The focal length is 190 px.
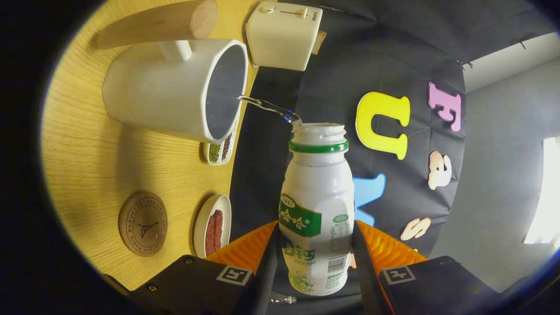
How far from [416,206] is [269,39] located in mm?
1061

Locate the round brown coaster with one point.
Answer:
(143, 223)

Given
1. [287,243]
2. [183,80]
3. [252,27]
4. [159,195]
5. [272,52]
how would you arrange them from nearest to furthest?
1. [183,80]
2. [287,243]
3. [159,195]
4. [252,27]
5. [272,52]

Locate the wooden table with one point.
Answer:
(84, 153)

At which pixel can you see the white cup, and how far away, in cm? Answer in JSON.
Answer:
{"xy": [173, 88], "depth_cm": 8.8}

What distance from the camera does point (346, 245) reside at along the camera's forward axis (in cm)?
11.3

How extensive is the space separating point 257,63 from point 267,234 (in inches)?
22.68

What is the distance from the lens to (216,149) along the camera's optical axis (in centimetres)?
36.3

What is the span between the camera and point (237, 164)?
742 mm

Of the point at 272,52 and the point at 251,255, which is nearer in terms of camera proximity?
the point at 251,255

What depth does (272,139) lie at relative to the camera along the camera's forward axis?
2.446 ft

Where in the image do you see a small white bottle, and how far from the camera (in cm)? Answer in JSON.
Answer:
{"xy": [317, 193], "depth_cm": 10.3}

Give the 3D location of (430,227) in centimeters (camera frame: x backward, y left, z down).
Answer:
(-79.1, -85.4, 50.6)

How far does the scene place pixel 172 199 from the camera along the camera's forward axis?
0.24 meters

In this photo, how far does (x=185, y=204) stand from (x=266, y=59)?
0.49 meters

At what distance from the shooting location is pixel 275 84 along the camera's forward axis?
750mm

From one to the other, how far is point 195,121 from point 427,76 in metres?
1.24

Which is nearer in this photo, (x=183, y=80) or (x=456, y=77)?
(x=183, y=80)

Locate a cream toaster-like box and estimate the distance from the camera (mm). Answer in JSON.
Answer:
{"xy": [283, 34], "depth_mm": 370}

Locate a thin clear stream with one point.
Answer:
(268, 106)

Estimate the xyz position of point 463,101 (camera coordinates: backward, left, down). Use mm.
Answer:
(-774, -1210, -435)

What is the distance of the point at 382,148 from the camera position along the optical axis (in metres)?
0.76

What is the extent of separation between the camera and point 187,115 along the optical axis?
0.318ft
